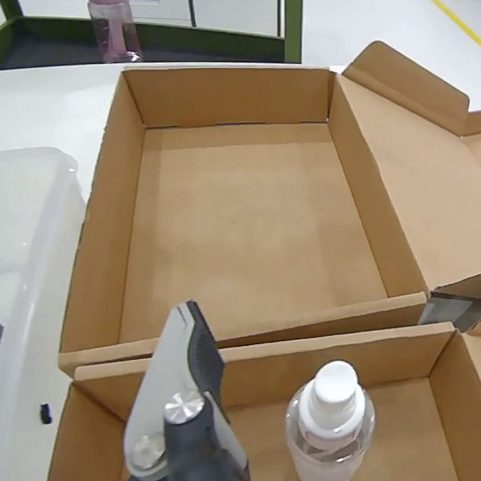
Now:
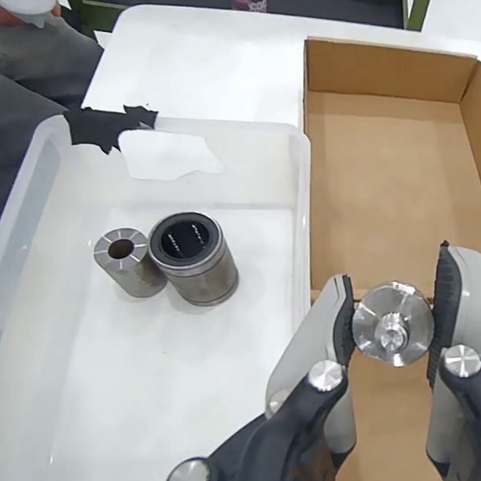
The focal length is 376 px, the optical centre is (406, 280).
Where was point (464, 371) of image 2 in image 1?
moved
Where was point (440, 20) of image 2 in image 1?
hidden
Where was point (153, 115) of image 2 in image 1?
out of view
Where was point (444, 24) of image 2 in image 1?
hidden
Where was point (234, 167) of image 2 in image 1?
[6, 215]
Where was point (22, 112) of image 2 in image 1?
out of view
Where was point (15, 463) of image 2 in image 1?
out of view
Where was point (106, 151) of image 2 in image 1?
out of view
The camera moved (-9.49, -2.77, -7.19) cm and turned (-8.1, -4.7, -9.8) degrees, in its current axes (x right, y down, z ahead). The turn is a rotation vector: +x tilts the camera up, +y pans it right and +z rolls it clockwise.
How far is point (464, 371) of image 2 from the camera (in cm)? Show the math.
In image 1: it moved, so can't triangulate
Estimated depth ≈ 8.7 cm
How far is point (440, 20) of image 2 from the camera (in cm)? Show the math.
In image 1: hidden, so can't triangulate
Estimated depth ≈ 183.6 cm
